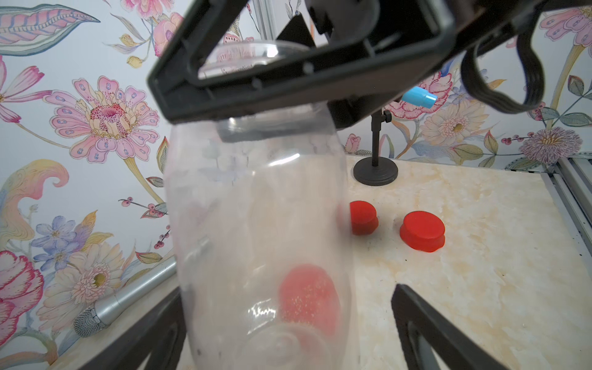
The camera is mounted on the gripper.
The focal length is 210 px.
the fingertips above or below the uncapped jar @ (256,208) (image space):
below
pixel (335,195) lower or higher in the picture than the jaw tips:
higher
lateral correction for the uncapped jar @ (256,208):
left
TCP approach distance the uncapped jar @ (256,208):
0.9 cm
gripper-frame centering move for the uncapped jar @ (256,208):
left 1.5 cm; up 4.0 cm
